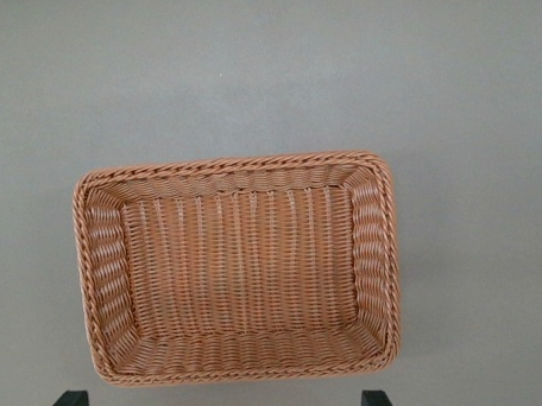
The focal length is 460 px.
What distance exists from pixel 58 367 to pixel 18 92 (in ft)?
1.116

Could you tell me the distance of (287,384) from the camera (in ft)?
1.841

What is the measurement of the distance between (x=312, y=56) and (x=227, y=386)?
41.1 centimetres

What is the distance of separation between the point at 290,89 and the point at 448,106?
186 mm

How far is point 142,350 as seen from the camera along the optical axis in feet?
1.765

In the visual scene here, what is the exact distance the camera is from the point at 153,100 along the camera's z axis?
54.3cm

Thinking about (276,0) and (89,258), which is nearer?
(89,258)

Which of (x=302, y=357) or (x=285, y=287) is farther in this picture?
(x=285, y=287)

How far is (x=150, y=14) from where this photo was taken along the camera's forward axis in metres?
0.539

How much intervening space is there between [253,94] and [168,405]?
39.7cm

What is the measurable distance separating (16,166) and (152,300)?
23.1 centimetres

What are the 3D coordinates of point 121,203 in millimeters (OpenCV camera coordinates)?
(-176, 1, 538)

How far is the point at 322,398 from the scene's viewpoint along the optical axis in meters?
0.563

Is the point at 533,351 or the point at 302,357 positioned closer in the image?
the point at 302,357

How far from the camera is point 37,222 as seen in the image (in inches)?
21.56

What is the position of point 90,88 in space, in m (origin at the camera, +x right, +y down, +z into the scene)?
(-0.212, -0.135, 0.541)

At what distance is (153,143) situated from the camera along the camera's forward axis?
1.790 ft

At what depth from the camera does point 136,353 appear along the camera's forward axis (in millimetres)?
533

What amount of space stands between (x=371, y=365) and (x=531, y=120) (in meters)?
0.341

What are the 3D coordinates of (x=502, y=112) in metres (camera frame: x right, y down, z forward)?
(0.270, -0.106, 0.551)

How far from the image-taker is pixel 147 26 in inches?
21.23
